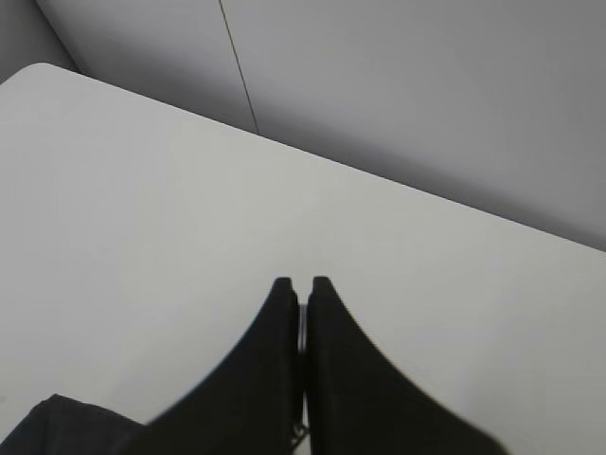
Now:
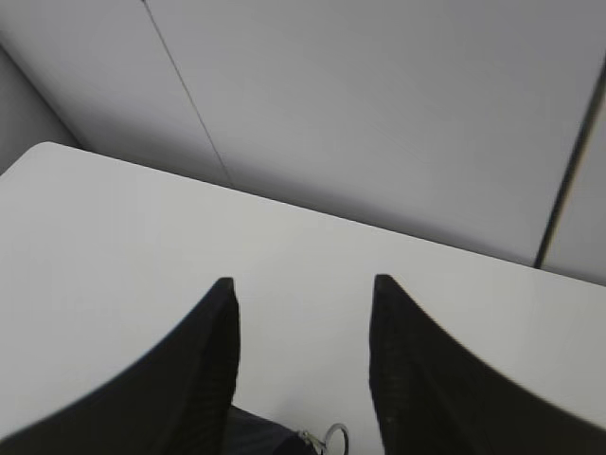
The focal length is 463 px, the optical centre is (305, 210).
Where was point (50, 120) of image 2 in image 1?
[50, 41]
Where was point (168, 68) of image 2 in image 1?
out of view
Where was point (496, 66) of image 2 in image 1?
out of view
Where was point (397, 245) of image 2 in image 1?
[464, 222]
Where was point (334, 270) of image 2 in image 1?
[382, 244]
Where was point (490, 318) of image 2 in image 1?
[588, 324]
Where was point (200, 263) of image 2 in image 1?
[214, 218]
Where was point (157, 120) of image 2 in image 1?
[176, 44]
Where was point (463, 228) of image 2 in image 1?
[554, 208]
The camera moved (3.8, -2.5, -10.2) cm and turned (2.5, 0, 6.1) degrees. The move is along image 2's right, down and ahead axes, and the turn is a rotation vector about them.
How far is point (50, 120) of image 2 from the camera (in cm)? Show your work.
Match in image 1: (50, 41)
Lens distortion: small
With the camera's turn undone = (50, 41) rotated by (-2.5, 0, -6.1) degrees = (38, 91)
Shift in y = 91 - 120 = -29 px
Pixels from centre = 91 - 210 = -119 px
Depth = (focal length * move down - pixels from centre * move ahead) / shift = (463 * (-2.5) - (-119) * (-10.2)) / (-29) = (-1157.5 - 1213.8) / (-29) = -2371.3 / (-29) = 81.8 cm
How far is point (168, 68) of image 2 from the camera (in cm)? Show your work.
Match in image 1: out of view, so can't triangulate
Depth by eye: about 51.5 cm
